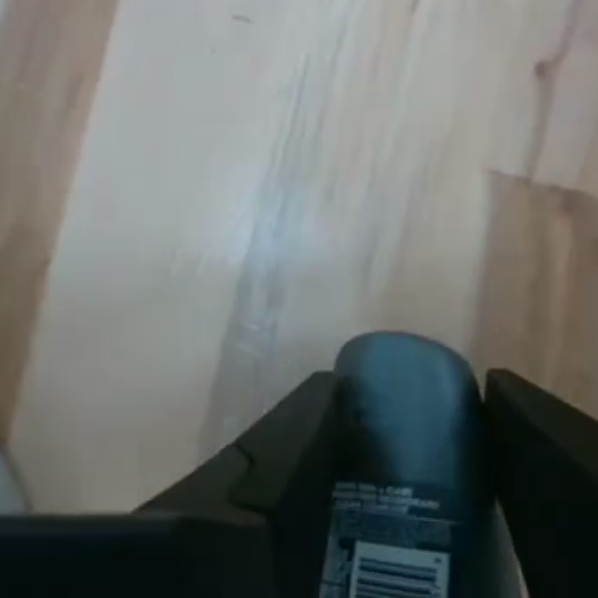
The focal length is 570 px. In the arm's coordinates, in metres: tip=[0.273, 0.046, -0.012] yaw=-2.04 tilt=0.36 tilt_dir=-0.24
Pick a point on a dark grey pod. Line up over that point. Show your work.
Dark grey pod: pixel (403, 433)
Where the gripper would land: (416, 387)
Error right in the picture ≈ -0.001 m
Error up in the picture ≈ -0.004 m
Picture right, in the arm's axes = (cos(yaw), sin(yaw)) = (cos(-2.04), sin(-2.04)) = (-0.452, -0.892)
Picture up, in the arm's axes = (-sin(yaw), cos(yaw)) = (0.892, -0.452)
Move = error right × picture right + error up × picture up = -0.001 × (-0.452, -0.892) + (-0.004) × (0.892, -0.452) = (-0.003, 0.003) m
Target = tip + move = (0.273, 0.046) + (-0.003, 0.003) = (0.270, 0.049) m
Length of the move = √((-0.003)² + 0.003²) = 0.004 m
Lined up already (within 0.02 m)? 0.004 < 0.02, so yes
